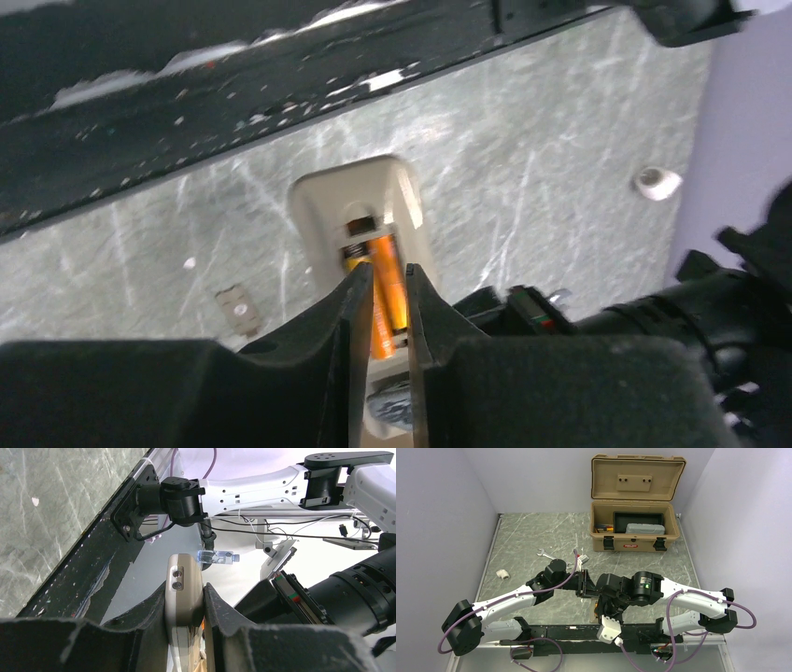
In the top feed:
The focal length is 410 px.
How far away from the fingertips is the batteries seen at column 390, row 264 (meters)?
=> About 0.009 m from the batteries seen at column 390, row 264.
